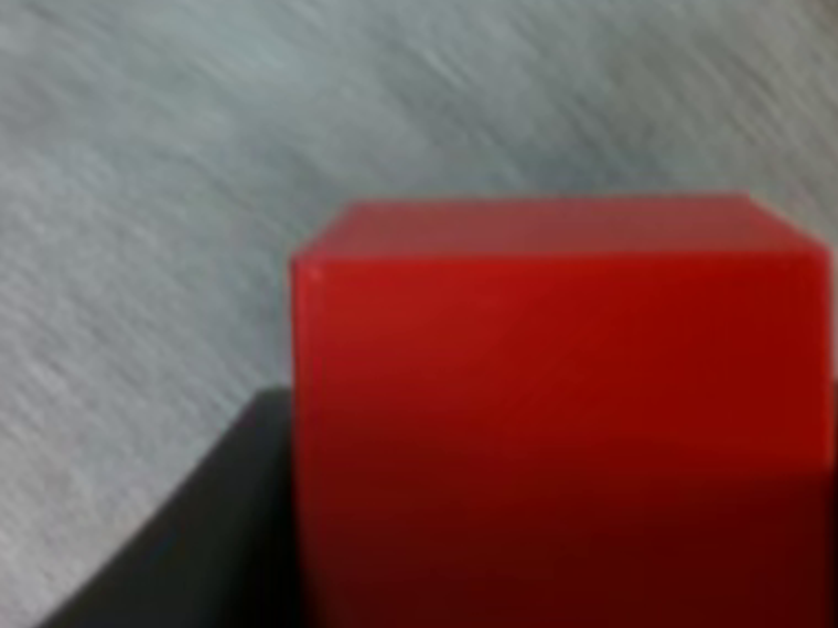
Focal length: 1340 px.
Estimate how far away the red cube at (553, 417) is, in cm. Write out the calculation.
Actual size ≈ 4.2 cm
Edges: (296, 417), (834, 417)
Size in pixels = 834 - 296 = 538 px
Distance = focal length × actual size / size in pixels = 1340 × 4.2 / 538 = 10.5 cm
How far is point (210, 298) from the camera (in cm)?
23.0
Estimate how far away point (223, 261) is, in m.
0.230
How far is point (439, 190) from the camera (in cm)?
22.8
